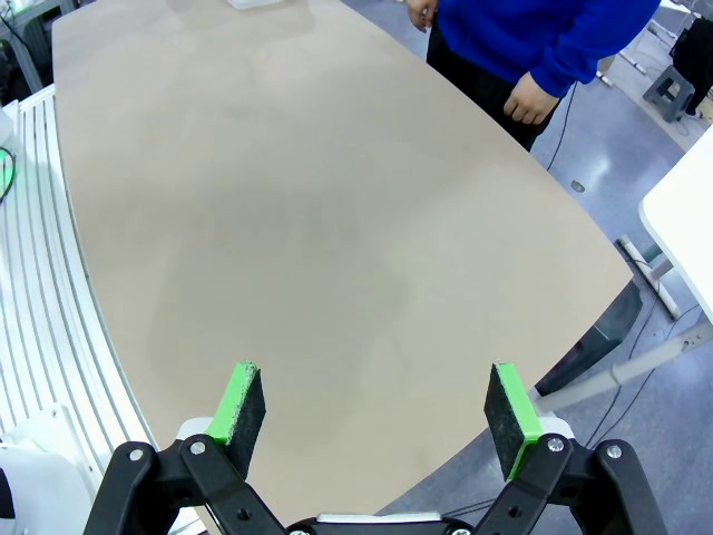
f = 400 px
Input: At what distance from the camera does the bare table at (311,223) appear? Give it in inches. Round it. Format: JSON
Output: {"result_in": 17}
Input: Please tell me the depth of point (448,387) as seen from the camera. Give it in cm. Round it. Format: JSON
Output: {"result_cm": 38}
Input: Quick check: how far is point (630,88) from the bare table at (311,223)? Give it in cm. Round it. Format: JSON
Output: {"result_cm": 347}
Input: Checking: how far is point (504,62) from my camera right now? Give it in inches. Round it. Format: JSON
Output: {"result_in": 29}
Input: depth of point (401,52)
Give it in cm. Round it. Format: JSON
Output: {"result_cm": 64}
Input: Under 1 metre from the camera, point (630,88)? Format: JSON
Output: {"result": false}
